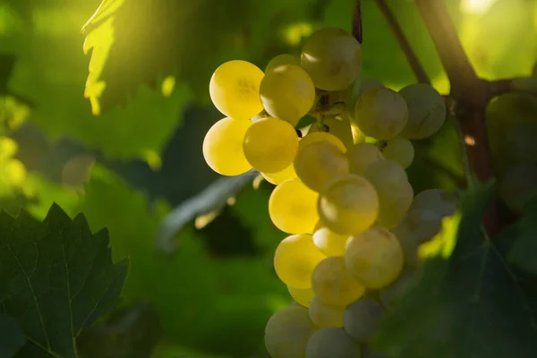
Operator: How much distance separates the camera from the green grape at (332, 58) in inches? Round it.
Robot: 10 in
